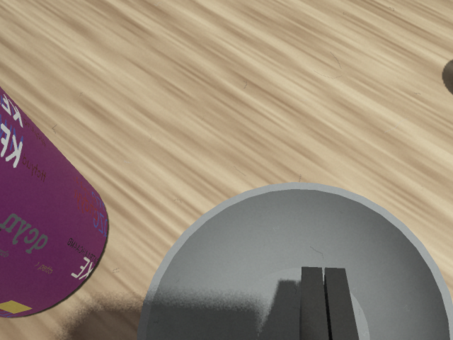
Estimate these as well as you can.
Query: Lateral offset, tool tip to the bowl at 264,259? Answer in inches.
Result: 0.9 inches to the left.
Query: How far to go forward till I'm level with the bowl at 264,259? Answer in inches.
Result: 1.4 inches.
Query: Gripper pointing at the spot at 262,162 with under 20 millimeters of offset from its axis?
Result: Nope.
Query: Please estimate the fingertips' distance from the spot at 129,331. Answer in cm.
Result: 8.5 centimeters.
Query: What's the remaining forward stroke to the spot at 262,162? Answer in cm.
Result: 7.5 centimeters.
